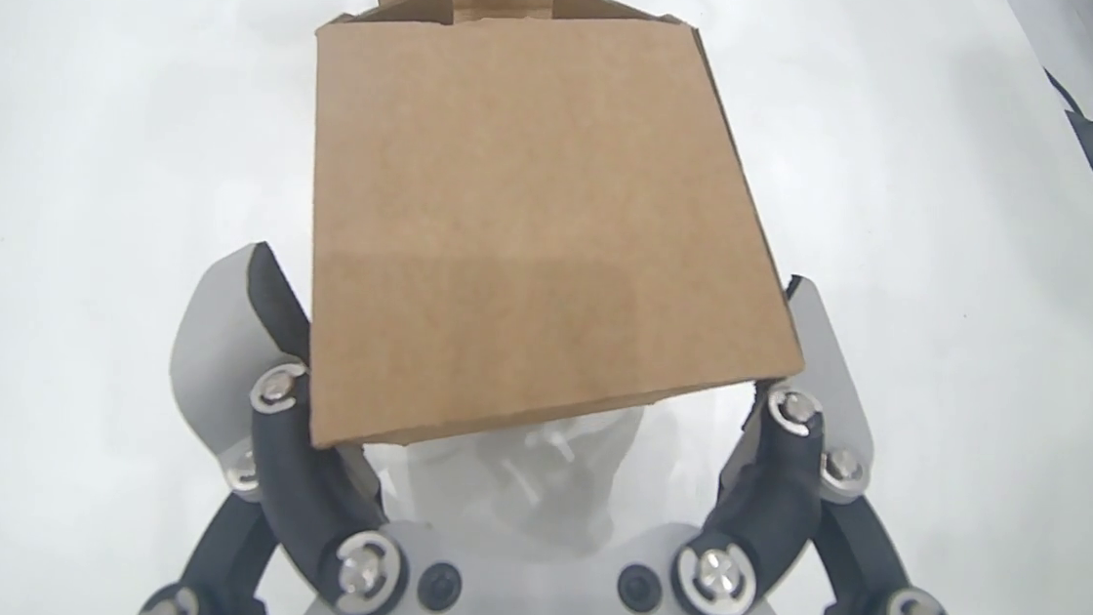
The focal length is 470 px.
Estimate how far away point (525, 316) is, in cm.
7.9
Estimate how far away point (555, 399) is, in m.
0.075
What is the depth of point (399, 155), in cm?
8.6
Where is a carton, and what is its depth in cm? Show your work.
Position in the image: (537, 227)
Opposite edges: (314, 211), (732, 142)
Span in pixels = sqrt((732 - 314)^2 + (211 - 142)^2) = 424 px
True span ≈ 8.2 cm
Distance from the camera = focal length * true span / span in pixels = 470 * 8.2 / 424 = 9.1 cm
